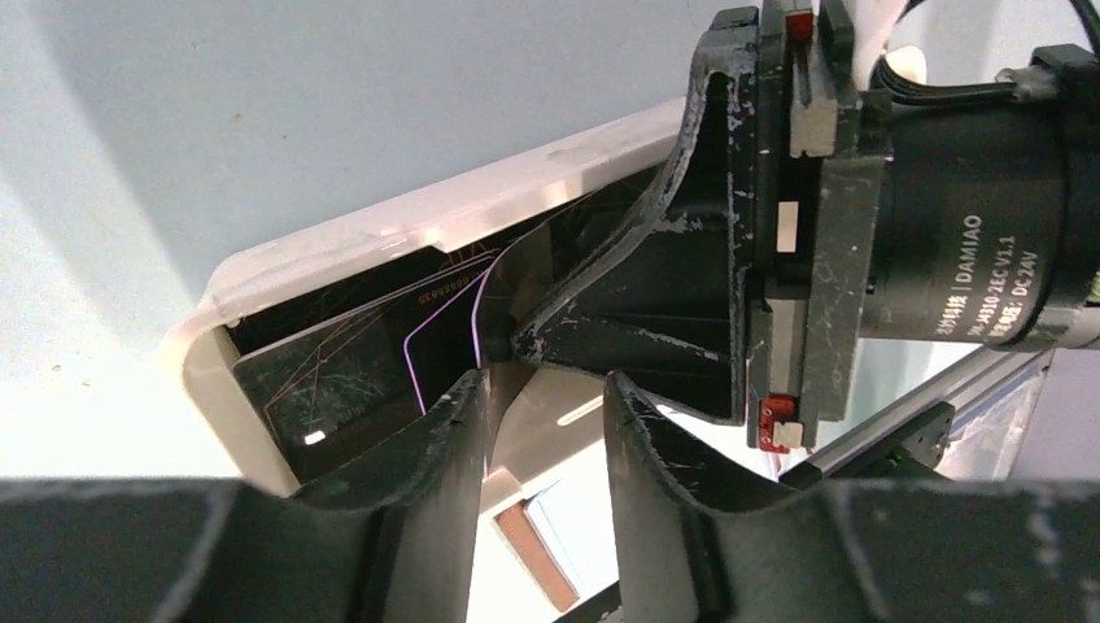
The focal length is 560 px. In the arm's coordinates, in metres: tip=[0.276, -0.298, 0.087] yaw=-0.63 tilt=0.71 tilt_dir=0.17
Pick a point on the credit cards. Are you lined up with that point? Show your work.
Credit cards: pixel (357, 370)
Spot straight below the gripper: (483, 329)
Gap right in the image: about -0.041 m
Gap up in the image: about -0.004 m
Image right, in the arm's axes = (cos(yaw), sin(yaw)) = (cos(-0.63), sin(-0.63)) = (0.808, -0.589)
Image up, in the arm's axes = (-sin(yaw), cos(yaw)) = (0.589, 0.808)
Move = gap right * image right + gap up * image up = -0.041 * (0.808, -0.589) + (-0.004) * (0.589, 0.808) = (-0.035, 0.021) m
Goal = tip + move = (0.276, -0.298) + (-0.035, 0.021) = (0.241, -0.277) m
Length of the move = sqrt((-0.035)^2 + 0.021^2) = 0.041 m
Lined up (within 0.02 m)? 0.041 >= 0.02, so no
